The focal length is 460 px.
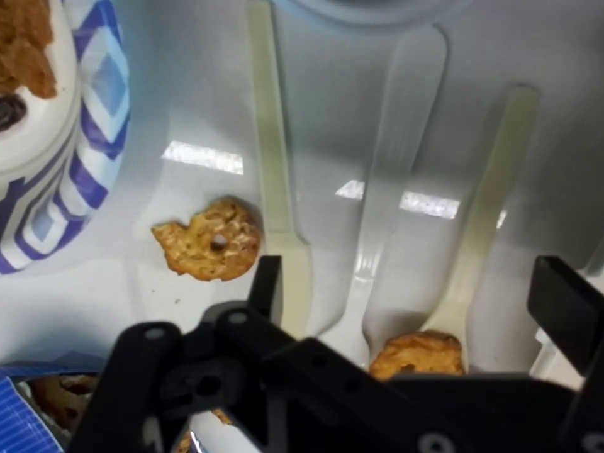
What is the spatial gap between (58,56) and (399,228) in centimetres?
13.4

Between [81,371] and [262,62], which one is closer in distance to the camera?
[262,62]

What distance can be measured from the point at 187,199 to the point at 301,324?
0.072 metres

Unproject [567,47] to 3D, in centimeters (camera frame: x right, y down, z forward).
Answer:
(8.6, -5.8, 14.8)

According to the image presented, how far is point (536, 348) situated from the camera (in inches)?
7.89

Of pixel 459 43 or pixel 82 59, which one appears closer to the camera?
pixel 82 59

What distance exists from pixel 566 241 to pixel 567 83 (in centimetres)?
6.1

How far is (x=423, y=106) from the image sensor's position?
0.158 meters

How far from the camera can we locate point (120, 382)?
92 mm

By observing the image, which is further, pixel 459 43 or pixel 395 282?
pixel 395 282

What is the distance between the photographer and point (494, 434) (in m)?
0.080

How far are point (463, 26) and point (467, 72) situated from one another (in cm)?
1.4

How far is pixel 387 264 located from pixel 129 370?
0.115 m

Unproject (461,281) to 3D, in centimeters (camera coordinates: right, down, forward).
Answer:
(6.5, 2.3, 18.7)

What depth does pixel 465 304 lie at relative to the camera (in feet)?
0.626

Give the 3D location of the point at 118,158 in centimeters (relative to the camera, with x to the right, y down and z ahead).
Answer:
(-5.4, -2.0, 13.8)

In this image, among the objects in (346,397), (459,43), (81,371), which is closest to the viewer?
(346,397)

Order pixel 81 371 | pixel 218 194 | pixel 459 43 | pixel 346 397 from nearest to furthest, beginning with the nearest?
pixel 346 397 → pixel 459 43 → pixel 218 194 → pixel 81 371

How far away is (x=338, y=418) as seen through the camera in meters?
0.078

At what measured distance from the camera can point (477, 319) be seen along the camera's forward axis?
196mm

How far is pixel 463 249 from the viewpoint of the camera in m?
0.181

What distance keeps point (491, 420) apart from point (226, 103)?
0.127m

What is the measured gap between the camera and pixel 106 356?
214 millimetres
